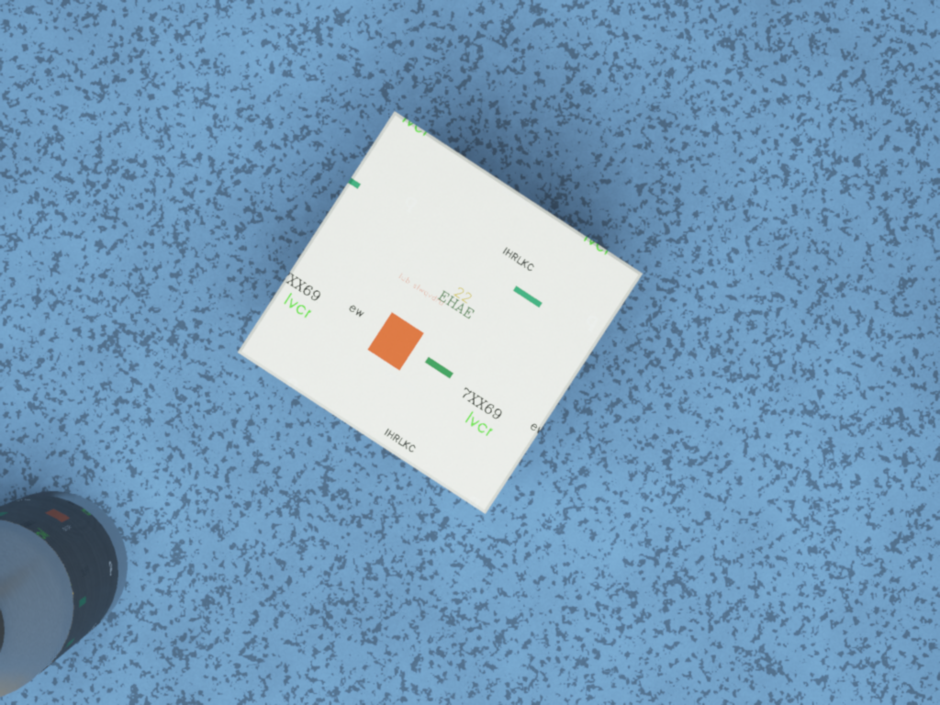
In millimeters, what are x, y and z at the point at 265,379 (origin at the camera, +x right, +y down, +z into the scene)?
(-64, 9, 551)

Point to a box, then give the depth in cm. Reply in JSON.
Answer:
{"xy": [440, 312], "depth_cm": 42.9}

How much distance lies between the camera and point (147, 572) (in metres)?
0.552

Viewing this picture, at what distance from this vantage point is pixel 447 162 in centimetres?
42.8

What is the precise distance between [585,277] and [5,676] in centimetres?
18.2

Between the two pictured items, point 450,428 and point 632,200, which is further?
point 632,200

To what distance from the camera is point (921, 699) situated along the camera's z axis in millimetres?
553

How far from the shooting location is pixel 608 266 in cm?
42.8

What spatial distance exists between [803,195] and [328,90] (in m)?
0.153

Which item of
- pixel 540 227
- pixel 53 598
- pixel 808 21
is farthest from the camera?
pixel 808 21

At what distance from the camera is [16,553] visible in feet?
1.499

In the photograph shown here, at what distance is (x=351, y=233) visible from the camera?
1.405 ft

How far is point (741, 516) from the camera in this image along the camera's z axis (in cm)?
55.2

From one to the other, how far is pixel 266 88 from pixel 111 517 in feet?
0.472

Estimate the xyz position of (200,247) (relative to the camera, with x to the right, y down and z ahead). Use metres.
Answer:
(-0.085, -0.033, 0.550)

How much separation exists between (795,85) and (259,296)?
0.181 metres

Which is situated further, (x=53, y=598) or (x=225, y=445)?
(x=225, y=445)

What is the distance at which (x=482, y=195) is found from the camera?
428 millimetres
